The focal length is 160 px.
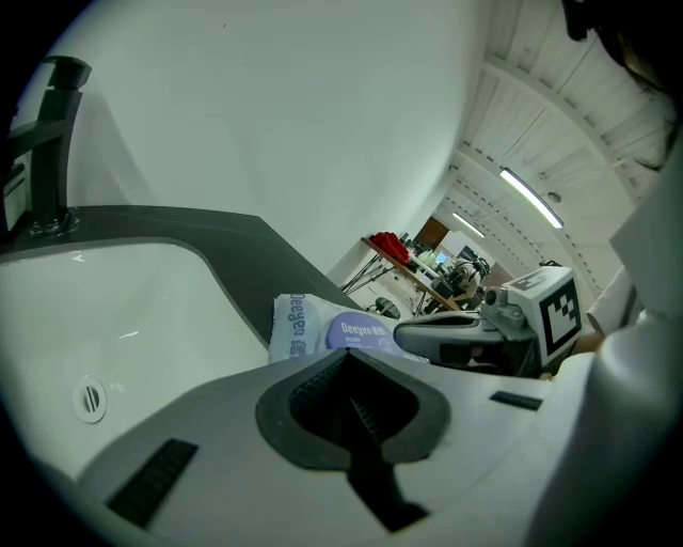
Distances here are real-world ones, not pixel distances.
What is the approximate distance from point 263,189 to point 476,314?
45.9 centimetres

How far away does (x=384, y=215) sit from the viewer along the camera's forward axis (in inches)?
50.52

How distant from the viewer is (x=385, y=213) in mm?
1264

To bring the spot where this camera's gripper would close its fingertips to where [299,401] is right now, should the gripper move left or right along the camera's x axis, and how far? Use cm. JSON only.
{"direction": "left", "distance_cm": 2.8}

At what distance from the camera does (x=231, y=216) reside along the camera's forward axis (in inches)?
11.54

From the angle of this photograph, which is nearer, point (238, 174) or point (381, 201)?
point (238, 174)

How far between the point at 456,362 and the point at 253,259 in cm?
29.2

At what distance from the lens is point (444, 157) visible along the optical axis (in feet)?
5.817

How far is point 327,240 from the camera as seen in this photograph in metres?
0.800

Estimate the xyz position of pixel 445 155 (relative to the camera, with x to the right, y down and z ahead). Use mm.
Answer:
(1436, -1635, 1747)

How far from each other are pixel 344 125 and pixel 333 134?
4.6 cm

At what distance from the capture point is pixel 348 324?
18.8 centimetres

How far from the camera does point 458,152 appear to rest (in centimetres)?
217.3

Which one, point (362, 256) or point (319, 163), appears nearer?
point (319, 163)

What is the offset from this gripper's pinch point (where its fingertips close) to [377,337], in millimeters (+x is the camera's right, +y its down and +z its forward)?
(35, 30, 84)

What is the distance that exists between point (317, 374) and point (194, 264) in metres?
0.211

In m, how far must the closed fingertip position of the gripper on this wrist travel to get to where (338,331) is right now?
0.064

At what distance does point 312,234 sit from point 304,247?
0.211 ft

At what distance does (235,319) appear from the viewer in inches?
5.79

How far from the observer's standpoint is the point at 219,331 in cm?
12.8

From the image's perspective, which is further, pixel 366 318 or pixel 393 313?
pixel 393 313

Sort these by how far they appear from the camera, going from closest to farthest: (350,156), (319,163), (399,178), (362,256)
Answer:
(319,163)
(350,156)
(399,178)
(362,256)

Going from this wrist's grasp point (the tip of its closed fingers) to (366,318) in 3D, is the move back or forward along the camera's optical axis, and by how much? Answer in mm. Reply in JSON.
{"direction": "forward", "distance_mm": 108}

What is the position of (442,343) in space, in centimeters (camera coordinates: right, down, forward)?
(9.1, 6.6, 12.8)

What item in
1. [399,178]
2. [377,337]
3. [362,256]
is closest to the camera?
[377,337]

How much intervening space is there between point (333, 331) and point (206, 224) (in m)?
0.276

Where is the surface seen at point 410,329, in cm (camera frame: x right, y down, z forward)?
(6.9, 5.9, 15.3)
